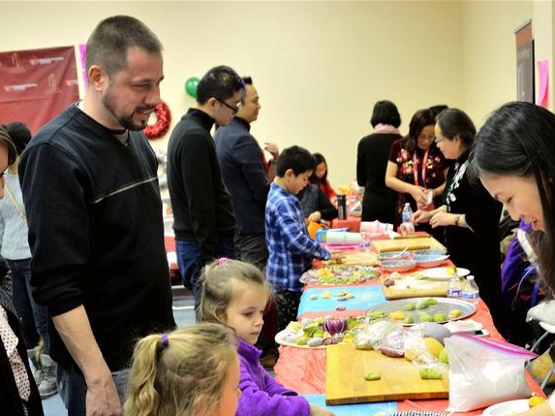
The z-distance from the camera to pixel (97, 249) is 8.0 feet.
The direct distance between the black sweater sleeve at (56, 226) and the clear plastic bag at (484, 371) works out to 3.1 feet.
In this image, the depth of the purple sleeve at (267, 405) is roughly 7.6 feet.
The clear plastic bag at (484, 371) is at a depth of 7.8 feet.
Taking depth into account, pixel (97, 249) and the purple sleeve at (267, 405) are 1.7 feet apart.
